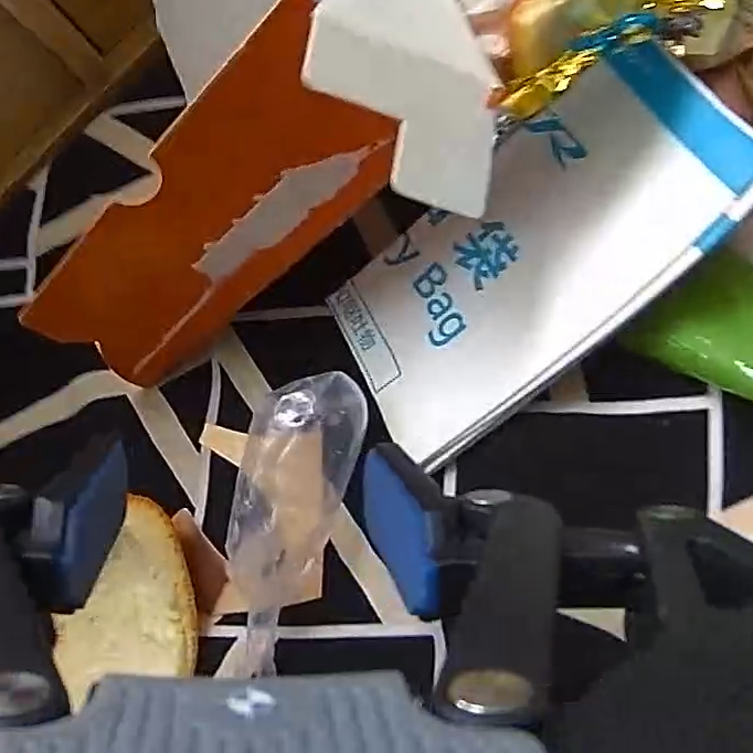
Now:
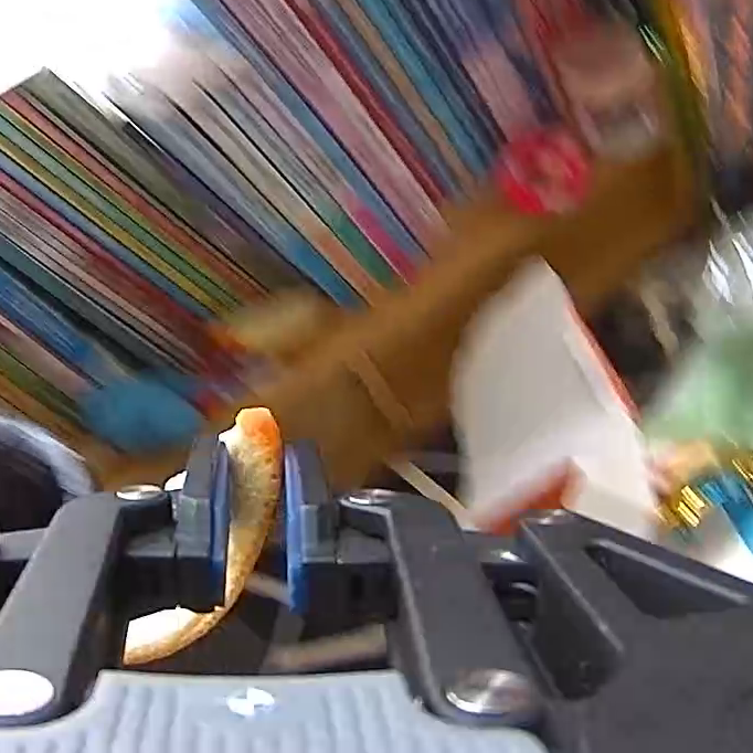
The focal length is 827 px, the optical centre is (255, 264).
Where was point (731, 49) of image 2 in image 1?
out of view
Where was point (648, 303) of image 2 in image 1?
out of view
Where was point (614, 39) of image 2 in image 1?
out of view
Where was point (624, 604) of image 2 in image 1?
on the gripper
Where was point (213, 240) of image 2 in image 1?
out of view
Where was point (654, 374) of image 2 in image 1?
out of view
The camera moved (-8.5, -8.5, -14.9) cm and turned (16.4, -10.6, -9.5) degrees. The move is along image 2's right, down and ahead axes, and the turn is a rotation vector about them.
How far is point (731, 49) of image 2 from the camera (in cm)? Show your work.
Match in image 1: out of view, so can't triangulate
Depth by eye ≈ 41.9 cm
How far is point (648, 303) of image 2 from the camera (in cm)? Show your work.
Match in image 1: out of view, so can't triangulate
Depth by eye ≈ 45.8 cm
